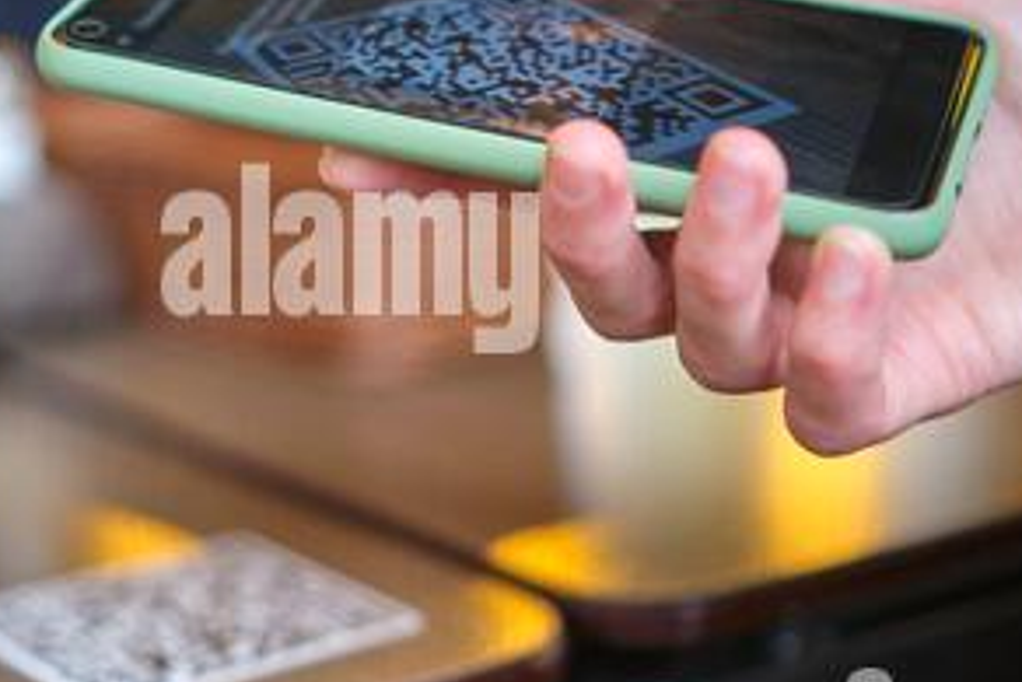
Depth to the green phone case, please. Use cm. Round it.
51 centimeters.
